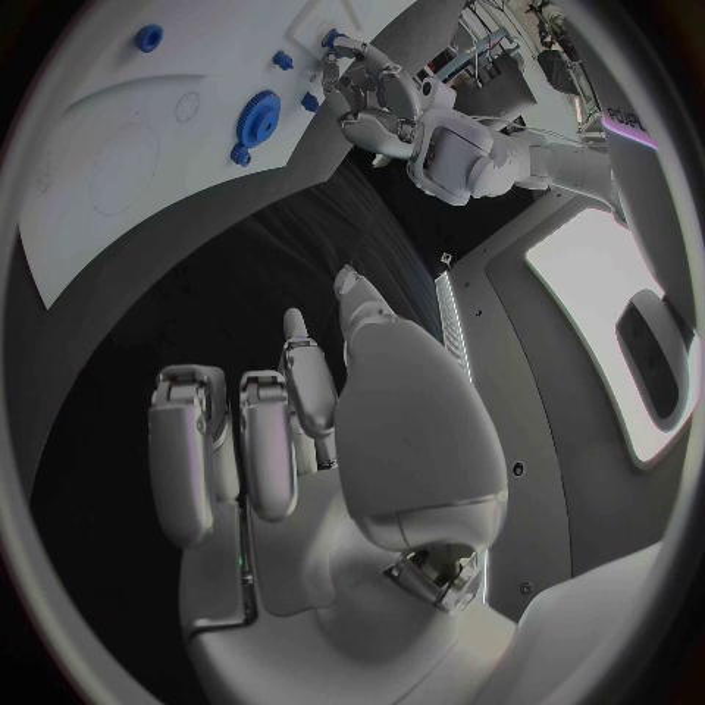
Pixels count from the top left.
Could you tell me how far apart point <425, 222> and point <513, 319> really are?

About 176.0 centimeters.

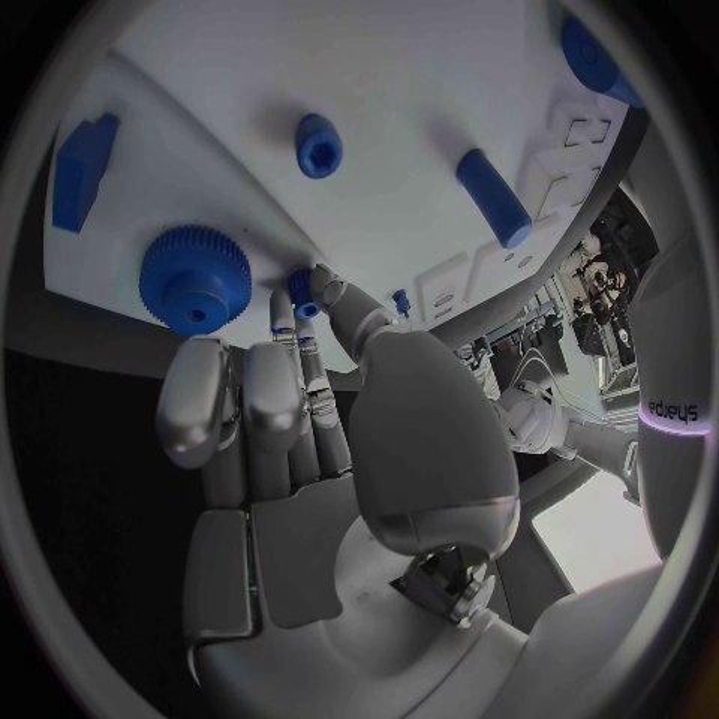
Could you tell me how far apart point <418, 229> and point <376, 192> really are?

About 4.4 centimeters.

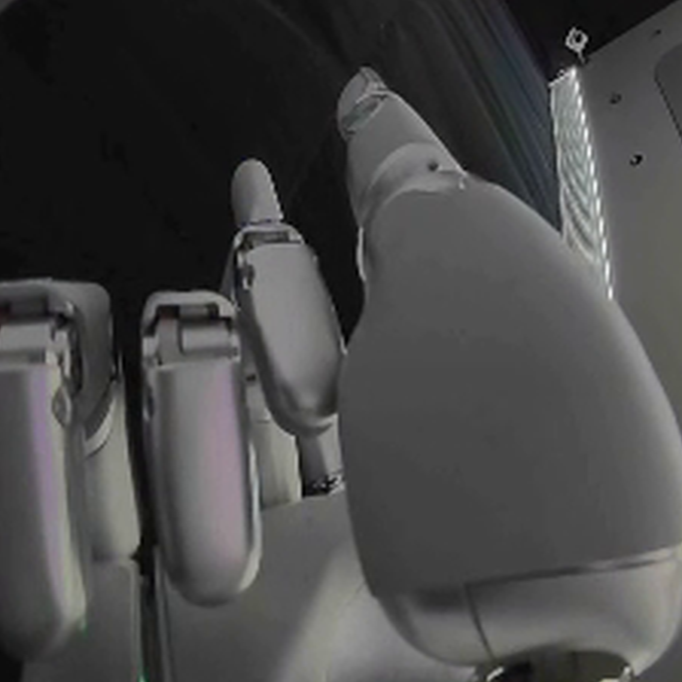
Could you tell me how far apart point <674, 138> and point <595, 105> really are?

About 79.7 centimeters.

